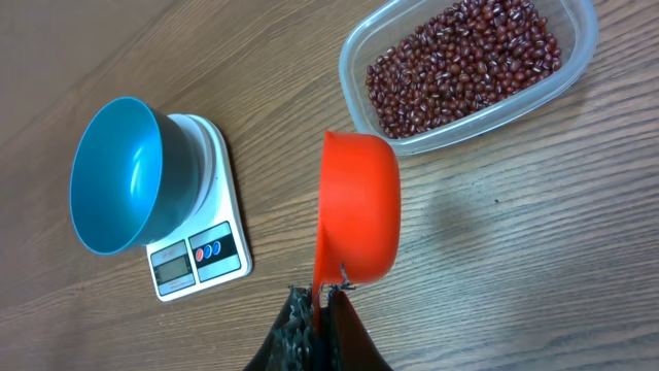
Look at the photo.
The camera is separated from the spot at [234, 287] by 0.382 metres.
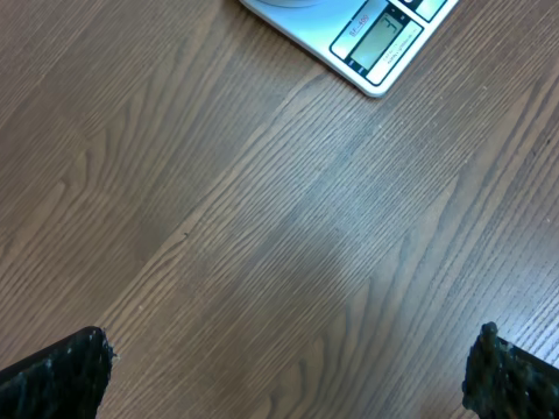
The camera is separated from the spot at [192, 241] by 0.352 metres.
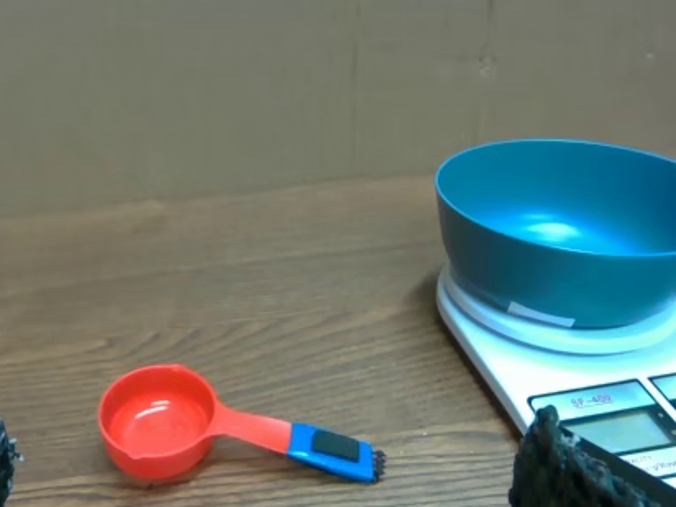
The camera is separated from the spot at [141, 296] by 0.426 metres.
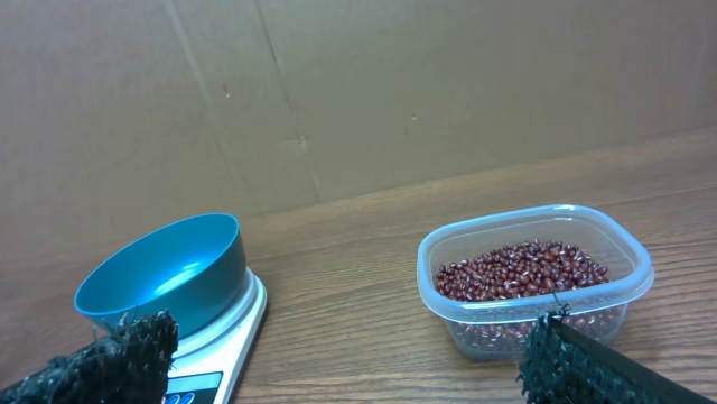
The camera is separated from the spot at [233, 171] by 0.659 metres.
